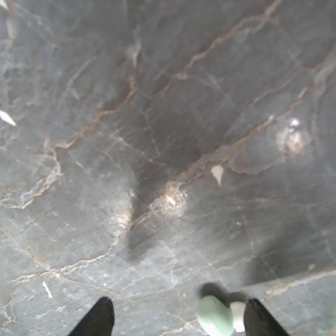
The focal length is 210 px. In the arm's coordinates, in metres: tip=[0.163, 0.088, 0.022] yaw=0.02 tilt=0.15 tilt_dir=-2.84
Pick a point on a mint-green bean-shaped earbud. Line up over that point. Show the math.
Mint-green bean-shaped earbud: pixel (214, 318)
Where the gripper would land: (182, 277)
Error right in the picture ≈ 0.018 m
Error up in the picture ≈ -0.013 m
Picture right, in the arm's axes = (cos(yaw), sin(yaw)) = (cos(0.02), sin(0.02)) = (1.000, 0.020)
Picture up, in the arm's axes = (-sin(yaw), cos(yaw)) = (-0.020, 1.000)
Move = error right · picture right + error up · picture up = 0.018 · (1.000, 0.020) + (-0.013) · (-0.020, 1.000) = (0.018, -0.013) m
Target = tip + move = (0.163, 0.088) + (0.018, -0.013) = (0.181, 0.075) m
Length of the move = √(0.018² + (-0.013)²) = 0.022 m
Already lined up (within 0.02 m)? 0.022 ≥ 0.02, so no
